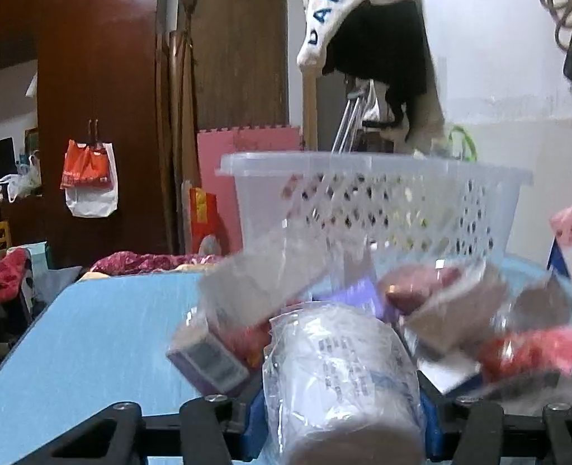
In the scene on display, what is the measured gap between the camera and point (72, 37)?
7.025ft

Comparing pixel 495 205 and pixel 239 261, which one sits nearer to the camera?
pixel 239 261

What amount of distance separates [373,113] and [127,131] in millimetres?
1499

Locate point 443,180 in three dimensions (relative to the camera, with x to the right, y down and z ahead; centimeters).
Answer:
(12.8, -4.5, 32.6)

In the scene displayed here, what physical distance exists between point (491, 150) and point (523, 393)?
3.658ft

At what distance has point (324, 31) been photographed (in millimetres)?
1247

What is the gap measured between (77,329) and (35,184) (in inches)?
99.57

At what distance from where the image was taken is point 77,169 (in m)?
2.245

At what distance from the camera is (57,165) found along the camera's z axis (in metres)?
2.285

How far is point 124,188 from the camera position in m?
2.390

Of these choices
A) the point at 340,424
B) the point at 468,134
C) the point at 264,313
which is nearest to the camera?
the point at 340,424

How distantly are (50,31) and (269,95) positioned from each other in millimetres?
1655

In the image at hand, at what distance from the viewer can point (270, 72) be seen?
9.713ft

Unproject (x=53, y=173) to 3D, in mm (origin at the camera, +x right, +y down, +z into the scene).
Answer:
(-1446, -403, 2285)

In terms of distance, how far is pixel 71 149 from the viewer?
224.3cm

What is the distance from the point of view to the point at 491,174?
0.320 m

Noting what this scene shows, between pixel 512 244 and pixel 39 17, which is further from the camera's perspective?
pixel 39 17

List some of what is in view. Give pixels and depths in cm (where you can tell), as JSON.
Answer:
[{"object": "clear perforated plastic basket", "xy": [283, 164]}, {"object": "light blue table", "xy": [88, 335], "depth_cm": 30.4}]
